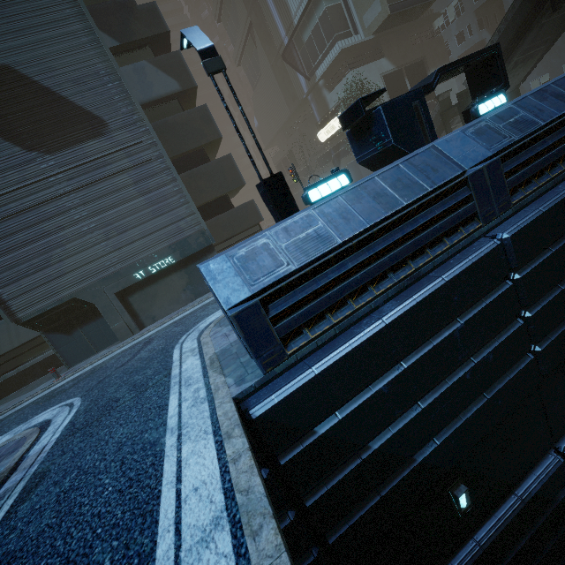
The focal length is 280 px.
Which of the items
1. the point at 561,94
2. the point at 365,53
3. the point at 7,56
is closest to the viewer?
the point at 561,94

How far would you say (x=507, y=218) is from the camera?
6234mm

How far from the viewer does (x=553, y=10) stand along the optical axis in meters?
12.7

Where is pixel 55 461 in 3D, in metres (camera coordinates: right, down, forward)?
(-4.28, 3.37, 5.32)

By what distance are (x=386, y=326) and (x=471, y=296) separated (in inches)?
80.7

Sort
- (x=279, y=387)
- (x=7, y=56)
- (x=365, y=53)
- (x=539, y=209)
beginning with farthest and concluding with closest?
(x=365, y=53)
(x=7, y=56)
(x=539, y=209)
(x=279, y=387)

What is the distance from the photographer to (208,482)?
3125 millimetres

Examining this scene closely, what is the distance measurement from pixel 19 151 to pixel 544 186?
1797 centimetres

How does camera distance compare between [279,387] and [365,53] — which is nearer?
[279,387]

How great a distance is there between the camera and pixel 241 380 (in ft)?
15.8

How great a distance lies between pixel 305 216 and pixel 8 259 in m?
13.6

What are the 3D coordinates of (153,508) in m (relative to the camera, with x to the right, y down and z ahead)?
(-1.43, 2.51, 3.13)

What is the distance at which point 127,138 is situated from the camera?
508 inches

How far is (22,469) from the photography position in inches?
223

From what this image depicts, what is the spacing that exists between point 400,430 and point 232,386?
3151 mm

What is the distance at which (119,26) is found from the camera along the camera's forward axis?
14953 mm

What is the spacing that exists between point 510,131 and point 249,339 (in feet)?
24.4

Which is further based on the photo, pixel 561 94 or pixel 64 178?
pixel 64 178

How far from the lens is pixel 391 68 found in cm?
2684

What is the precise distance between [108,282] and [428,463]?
13780 mm

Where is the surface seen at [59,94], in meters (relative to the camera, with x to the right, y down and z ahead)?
(-9.43, -7.97, 11.95)

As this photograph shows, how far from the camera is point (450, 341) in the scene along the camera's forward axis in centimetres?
538

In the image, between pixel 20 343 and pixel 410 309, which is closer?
pixel 410 309
